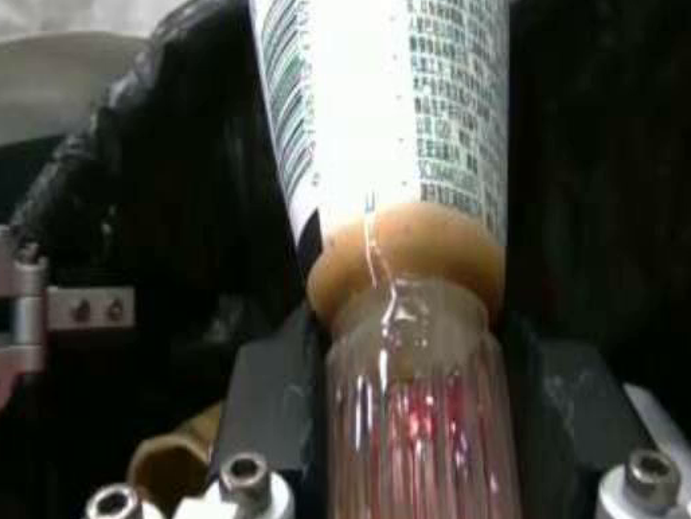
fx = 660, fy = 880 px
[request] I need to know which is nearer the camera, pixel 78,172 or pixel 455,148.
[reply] pixel 455,148
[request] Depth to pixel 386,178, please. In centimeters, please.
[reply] approximately 11.7 centimeters
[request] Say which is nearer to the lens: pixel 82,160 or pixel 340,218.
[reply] pixel 340,218
